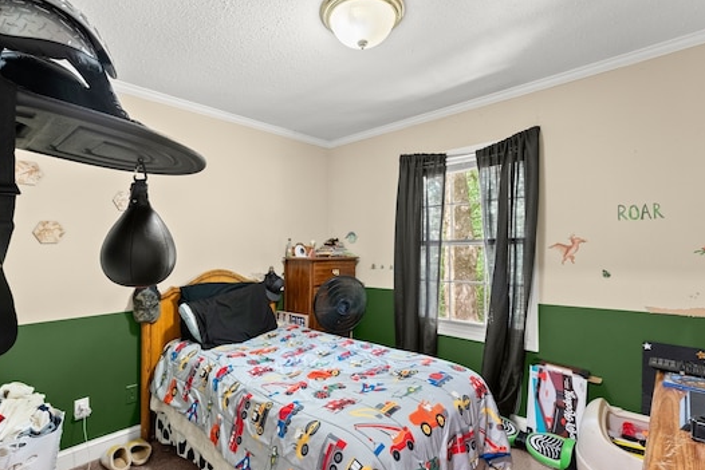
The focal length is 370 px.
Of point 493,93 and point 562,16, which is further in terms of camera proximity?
point 493,93

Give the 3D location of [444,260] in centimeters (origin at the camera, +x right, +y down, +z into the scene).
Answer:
(81, 23, 331)

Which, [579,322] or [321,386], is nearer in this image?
[321,386]

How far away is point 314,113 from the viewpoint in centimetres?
331

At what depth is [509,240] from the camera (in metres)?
2.81

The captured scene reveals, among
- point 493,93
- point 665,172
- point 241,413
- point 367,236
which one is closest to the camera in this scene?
point 241,413

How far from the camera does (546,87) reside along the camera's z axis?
2.76 m

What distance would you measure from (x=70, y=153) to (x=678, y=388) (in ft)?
7.47

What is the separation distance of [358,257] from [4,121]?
340 cm

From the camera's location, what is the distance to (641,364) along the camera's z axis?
2328 millimetres

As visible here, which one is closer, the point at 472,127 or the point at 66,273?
the point at 66,273

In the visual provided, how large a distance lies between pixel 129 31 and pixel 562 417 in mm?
3581

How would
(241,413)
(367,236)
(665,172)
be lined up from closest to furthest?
(241,413) < (665,172) < (367,236)

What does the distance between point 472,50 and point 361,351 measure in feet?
6.79

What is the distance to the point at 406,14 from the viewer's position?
1.95 m

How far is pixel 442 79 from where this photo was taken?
271 cm

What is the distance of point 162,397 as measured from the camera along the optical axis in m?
2.41

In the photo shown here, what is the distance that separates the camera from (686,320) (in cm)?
221

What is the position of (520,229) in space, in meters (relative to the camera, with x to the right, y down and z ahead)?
(1.24, -0.03, 2.77)

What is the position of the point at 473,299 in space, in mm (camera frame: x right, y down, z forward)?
(1026, 554, 3146)

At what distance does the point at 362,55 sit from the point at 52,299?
2532 mm

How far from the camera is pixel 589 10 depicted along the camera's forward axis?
77.4 inches

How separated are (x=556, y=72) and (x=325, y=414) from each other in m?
2.67
